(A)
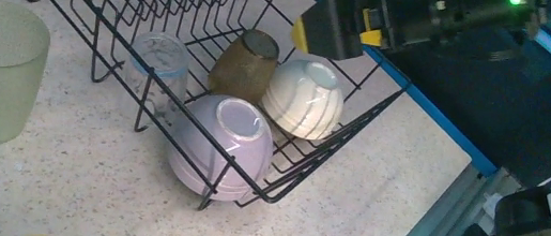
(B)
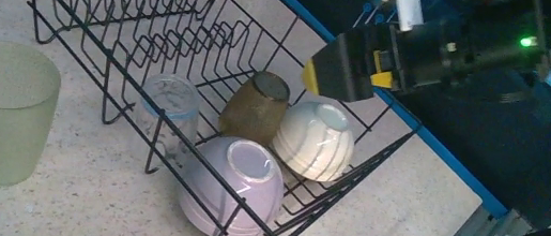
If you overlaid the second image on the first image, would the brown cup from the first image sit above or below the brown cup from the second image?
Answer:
above
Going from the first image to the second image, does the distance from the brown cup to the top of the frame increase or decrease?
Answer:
increase
